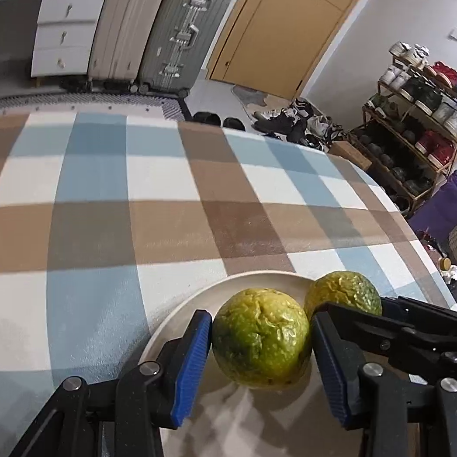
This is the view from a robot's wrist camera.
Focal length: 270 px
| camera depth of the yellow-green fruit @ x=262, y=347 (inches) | 4 |
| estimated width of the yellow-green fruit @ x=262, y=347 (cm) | 4 |
